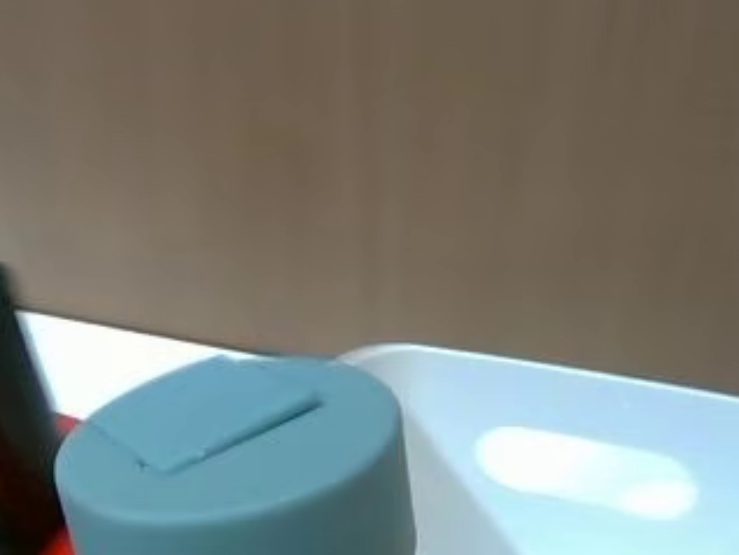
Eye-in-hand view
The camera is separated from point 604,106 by 43.5 cm.
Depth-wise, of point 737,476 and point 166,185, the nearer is point 737,476.
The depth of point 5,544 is 33.4 cm.
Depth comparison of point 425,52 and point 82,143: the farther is point 82,143.
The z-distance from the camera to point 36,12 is 49.6 cm.
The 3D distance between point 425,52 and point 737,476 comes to 23.2 cm.
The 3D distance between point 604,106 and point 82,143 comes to 28.8 cm.
